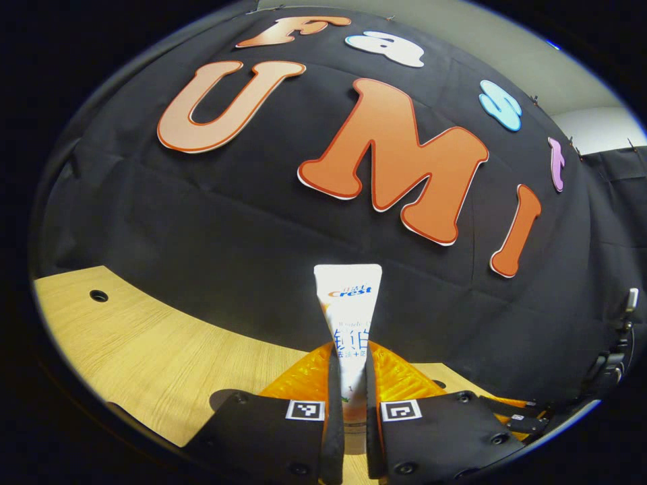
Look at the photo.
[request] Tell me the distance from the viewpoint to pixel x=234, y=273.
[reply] About 41.0 cm
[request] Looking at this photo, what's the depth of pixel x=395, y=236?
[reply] About 41.8 cm
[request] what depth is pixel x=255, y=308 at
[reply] About 43.5 cm
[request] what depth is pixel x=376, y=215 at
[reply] About 40.5 cm
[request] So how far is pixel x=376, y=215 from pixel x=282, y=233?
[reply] About 18.4 cm
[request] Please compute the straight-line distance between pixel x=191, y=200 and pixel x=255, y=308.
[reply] About 28.9 cm
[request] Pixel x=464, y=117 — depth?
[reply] About 36.5 cm
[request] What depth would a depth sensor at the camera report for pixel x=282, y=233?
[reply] About 40.0 cm
